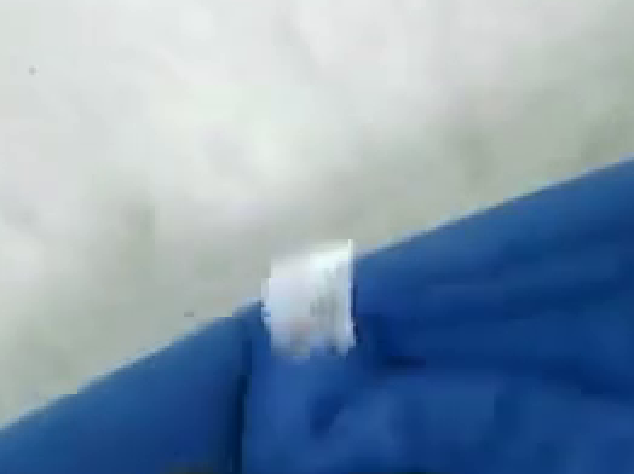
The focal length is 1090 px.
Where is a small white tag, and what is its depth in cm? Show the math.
Pixel: (306, 305)
Endpoints: (264, 299), (352, 299)
Apparent size = 352 - 264 = 88 px
True size: about 1.1 cm
Distance = focal length * true size / apparent size = 1090 * 1.1 / 88 = 13.6 cm
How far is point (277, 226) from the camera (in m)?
0.167
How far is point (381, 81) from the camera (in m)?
0.160
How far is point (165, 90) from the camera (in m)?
0.162
